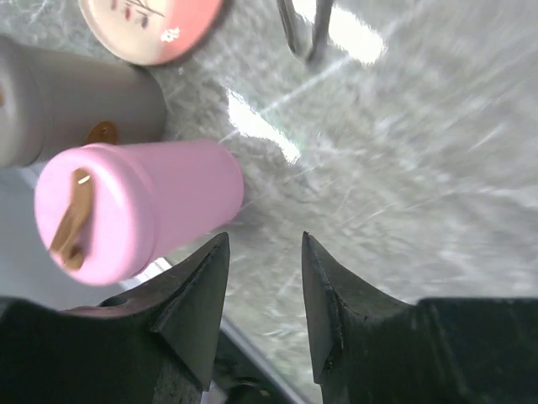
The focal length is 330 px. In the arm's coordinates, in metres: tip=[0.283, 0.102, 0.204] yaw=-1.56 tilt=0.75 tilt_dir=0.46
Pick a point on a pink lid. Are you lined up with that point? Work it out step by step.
Pink lid: pixel (116, 237)
Where the gripper would land, going straight down: (347, 179)
Gap right in the image ≈ -0.130 m
Gap up in the image ≈ -0.025 m
Image right, in the arm's axes = (cos(yaw), sin(yaw)) = (cos(-1.56), sin(-1.56)) = (0.011, -1.000)
Image up, in the arm's axes = (-sin(yaw), cos(yaw)) = (1.000, 0.011)
Move = gap right * image right + gap up * image up = -0.130 * (0.011, -1.000) + (-0.025) * (1.000, 0.011) = (-0.026, 0.130) m
Target = tip + move = (0.283, 0.102) + (-0.026, 0.130) = (0.257, 0.232) m
Distance to move = sqrt((-0.026)^2 + 0.130^2) = 0.133 m
Lined up (within 0.02 m)? 0.133 >= 0.02, so no
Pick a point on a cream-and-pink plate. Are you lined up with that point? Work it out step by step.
Cream-and-pink plate: pixel (146, 33)
Where the gripper would land, going straight down: (347, 179)
Gap right in the image ≈ -0.228 m
Gap up in the image ≈ 0.155 m
Image right, in the arm's axes = (cos(yaw), sin(yaw)) = (cos(-1.56), sin(-1.56)) = (0.011, -1.000)
Image up, in the arm's axes = (-sin(yaw), cos(yaw)) = (1.000, 0.011)
Move = gap right * image right + gap up * image up = -0.228 * (0.011, -1.000) + 0.155 * (1.000, 0.011) = (0.152, 0.230) m
Target = tip + move = (0.283, 0.102) + (0.152, 0.230) = (0.435, 0.332) m
Distance to move = sqrt(0.152^2 + 0.230^2) = 0.276 m
Lined up (within 0.02 m)? 0.276 >= 0.02, so no
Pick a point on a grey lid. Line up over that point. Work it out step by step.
Grey lid: pixel (23, 124)
Where the gripper would land, going straight down: (347, 179)
Gap right in the image ≈ -0.220 m
Gap up in the image ≈ 0.054 m
Image right, in the arm's axes = (cos(yaw), sin(yaw)) = (cos(-1.56), sin(-1.56)) = (0.011, -1.000)
Image up, in the arm's axes = (-sin(yaw), cos(yaw)) = (1.000, 0.011)
Move = gap right * image right + gap up * image up = -0.220 * (0.011, -1.000) + 0.054 * (1.000, 0.011) = (0.052, 0.221) m
Target = tip + move = (0.283, 0.102) + (0.052, 0.221) = (0.335, 0.323) m
Distance to move = sqrt(0.052^2 + 0.221^2) = 0.227 m
Lined up already (within 0.02 m)? 0.227 >= 0.02, so no
